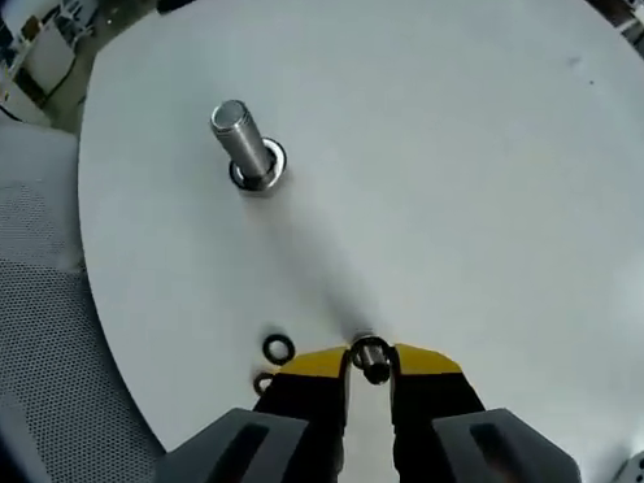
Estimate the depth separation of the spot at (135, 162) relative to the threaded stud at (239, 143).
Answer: 7 cm
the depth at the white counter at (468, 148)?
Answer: 17 cm
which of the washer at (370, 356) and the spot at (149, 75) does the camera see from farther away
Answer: The spot at (149, 75)
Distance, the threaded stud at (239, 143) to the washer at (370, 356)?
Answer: 12 cm
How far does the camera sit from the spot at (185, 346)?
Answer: 15 cm
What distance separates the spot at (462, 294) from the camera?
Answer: 15 cm
